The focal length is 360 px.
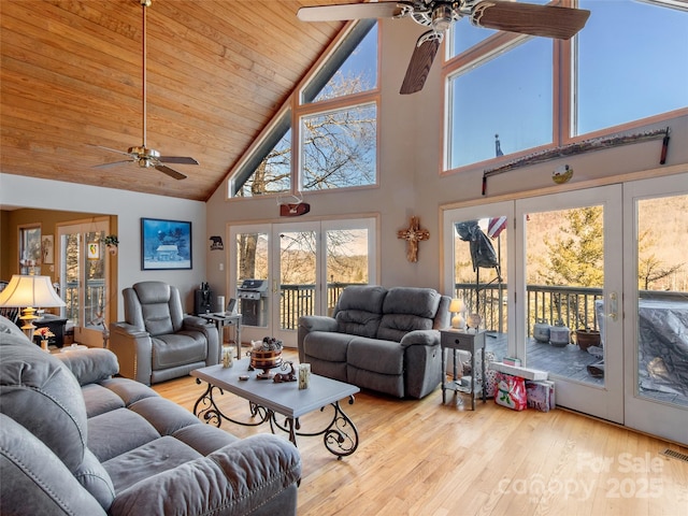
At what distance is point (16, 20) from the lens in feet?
10.4

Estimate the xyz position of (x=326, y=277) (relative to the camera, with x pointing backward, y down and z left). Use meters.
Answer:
(-5.38, 0.29, 0.26)

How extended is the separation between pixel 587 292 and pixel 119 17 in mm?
5068

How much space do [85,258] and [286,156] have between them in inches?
142

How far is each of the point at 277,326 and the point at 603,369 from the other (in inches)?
164

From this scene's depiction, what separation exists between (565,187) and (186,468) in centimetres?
347

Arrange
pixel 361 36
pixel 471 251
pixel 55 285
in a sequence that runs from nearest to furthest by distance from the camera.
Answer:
pixel 471 251 < pixel 361 36 < pixel 55 285

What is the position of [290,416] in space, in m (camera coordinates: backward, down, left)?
(-2.11, 0.92, 0.31)

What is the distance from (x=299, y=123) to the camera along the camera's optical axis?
18.5 feet

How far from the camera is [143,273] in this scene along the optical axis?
561 centimetres

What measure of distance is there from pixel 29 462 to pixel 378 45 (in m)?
5.54

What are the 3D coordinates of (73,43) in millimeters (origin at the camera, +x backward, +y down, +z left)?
(-3516, -2074, 2615)

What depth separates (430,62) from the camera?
2.25 meters

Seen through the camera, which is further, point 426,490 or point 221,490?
point 426,490

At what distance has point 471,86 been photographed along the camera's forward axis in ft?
13.9

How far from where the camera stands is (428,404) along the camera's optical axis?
11.3 feet

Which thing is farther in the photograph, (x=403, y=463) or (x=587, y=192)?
(x=587, y=192)

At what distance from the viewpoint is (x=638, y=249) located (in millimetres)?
2852

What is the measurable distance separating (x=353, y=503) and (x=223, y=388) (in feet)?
3.81

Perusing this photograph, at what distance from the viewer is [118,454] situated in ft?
5.56

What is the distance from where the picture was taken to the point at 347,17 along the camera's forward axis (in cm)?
181

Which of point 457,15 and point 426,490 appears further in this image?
point 426,490

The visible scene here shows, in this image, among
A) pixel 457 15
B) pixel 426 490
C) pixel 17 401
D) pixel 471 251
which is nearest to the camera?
pixel 17 401
